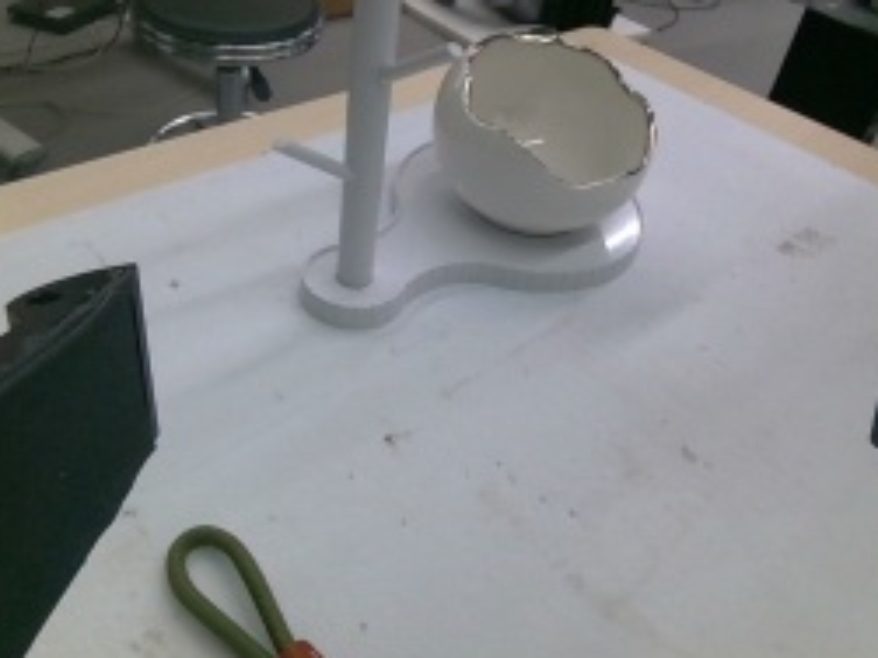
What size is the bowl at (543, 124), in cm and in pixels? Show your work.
Actual size ≈ 13.6 cm
Edges: (435, 134), (655, 134)
Apparent size = 655 - 435 = 220 px
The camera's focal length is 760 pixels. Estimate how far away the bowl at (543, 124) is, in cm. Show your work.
Depth = focal length · actual size / apparent size = 760 · 13.6 / 220 = 47.0 cm
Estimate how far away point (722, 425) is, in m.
0.39
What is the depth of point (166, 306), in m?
0.40
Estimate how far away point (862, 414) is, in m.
0.41
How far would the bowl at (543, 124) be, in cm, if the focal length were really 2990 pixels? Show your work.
Depth = focal length · actual size / apparent size = 2990 · 13.6 / 220 = 184.8 cm
